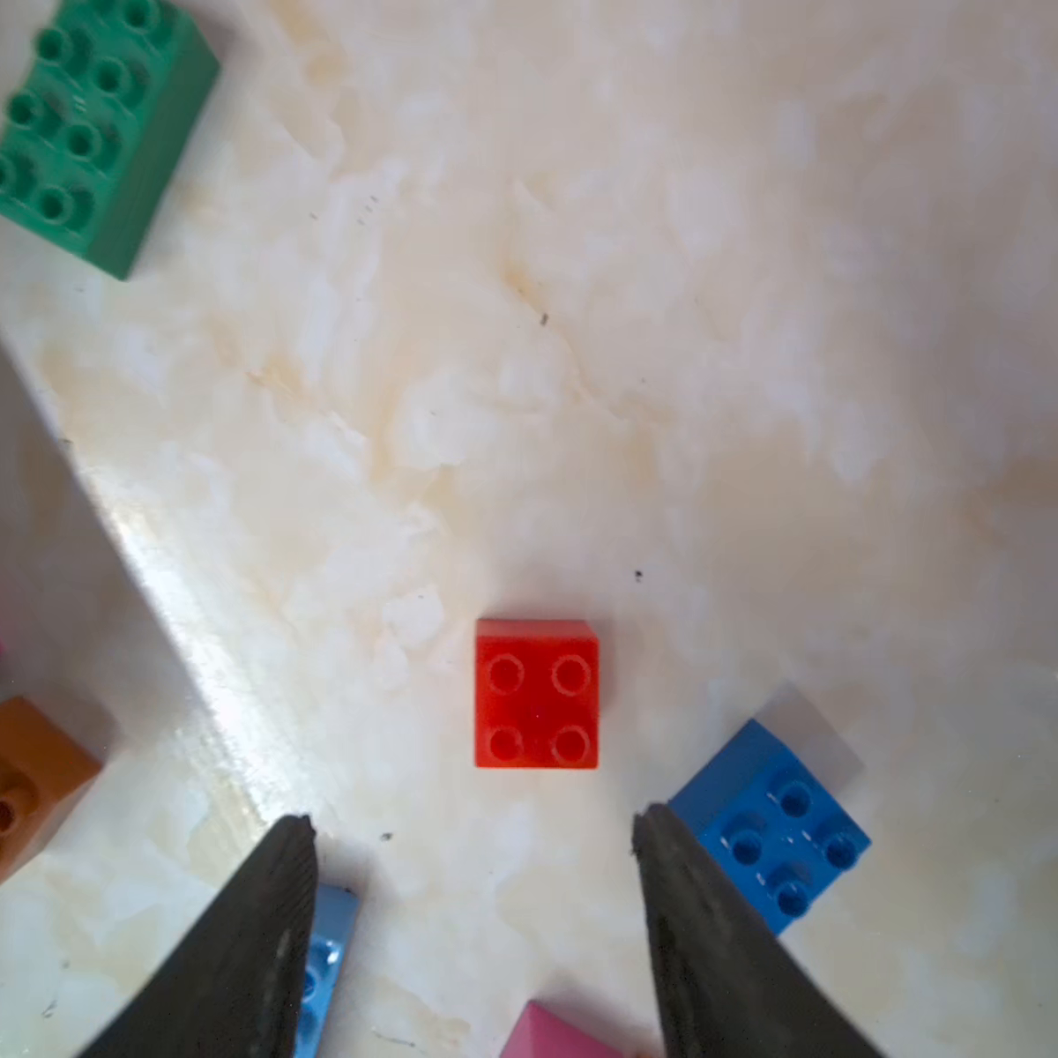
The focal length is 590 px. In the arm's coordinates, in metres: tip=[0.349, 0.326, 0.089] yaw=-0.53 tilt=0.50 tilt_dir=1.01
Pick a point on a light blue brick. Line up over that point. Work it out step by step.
Light blue brick: pixel (330, 953)
Spot straight below the gripper: (478, 739)
Error right in the image ≈ -0.038 m
Error up in the image ≈ -0.052 m
Image right, in the arm's axes = (cos(yaw), sin(yaw)) = (cos(-0.53), sin(-0.53)) = (0.863, -0.506)
Image up, in the arm's axes = (-sin(yaw), cos(yaw)) = (0.506, 0.863)
Move = error right × image right + error up × image up = -0.038 × (0.863, -0.506) + (-0.052) × (0.506, 0.863) = (-0.059, -0.026) m
Goal = tip + move = (0.349, 0.326) + (-0.059, -0.026) = (0.290, 0.300) m
Distance to move = √((-0.059)² + (-0.026)²) = 0.064 m
Lined up before the move (within 0.02 m)? 0.064 ≥ 0.02, so no
